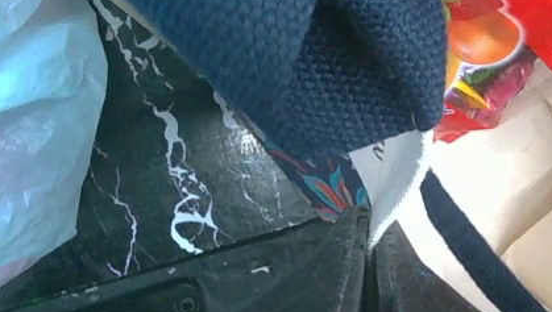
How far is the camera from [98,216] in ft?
1.15

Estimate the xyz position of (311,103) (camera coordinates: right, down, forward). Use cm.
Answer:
(0.7, -0.9, 10.2)

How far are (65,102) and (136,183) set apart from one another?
132mm

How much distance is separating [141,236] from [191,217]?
0.100ft

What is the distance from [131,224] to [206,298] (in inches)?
2.60

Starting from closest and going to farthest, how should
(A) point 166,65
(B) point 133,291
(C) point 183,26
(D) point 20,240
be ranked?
(C) point 183,26 → (D) point 20,240 → (A) point 166,65 → (B) point 133,291

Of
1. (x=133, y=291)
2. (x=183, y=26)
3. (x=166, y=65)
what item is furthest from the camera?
(x=133, y=291)

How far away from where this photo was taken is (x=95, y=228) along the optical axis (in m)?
0.35

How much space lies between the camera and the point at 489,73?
26.8cm

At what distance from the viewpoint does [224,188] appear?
35.6cm

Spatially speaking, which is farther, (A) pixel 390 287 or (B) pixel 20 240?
(B) pixel 20 240

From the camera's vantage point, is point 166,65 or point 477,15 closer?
point 477,15

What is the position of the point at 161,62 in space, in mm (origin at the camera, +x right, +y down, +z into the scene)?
(-62, -53, 336)

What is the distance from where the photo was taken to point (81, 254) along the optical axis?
356mm

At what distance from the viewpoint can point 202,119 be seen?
0.34 meters

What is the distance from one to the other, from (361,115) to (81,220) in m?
0.28

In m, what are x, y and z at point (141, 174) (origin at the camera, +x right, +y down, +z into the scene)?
(-0.076, 0.011, 0.349)

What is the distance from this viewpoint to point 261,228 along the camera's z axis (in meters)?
0.36

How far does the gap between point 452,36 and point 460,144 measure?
0.407 feet

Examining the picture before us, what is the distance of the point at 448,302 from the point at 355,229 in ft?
0.14

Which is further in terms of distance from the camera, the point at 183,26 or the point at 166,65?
the point at 166,65

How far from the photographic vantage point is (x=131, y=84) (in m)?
0.34

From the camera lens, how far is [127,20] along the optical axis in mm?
329
